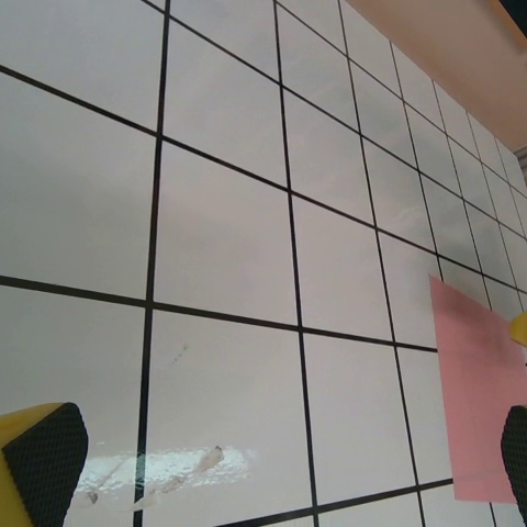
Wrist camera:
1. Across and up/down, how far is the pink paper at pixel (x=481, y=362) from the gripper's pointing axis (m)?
right by 0.186 m, then down by 0.200 m
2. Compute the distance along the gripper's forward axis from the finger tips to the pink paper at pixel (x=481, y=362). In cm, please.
26.9 cm
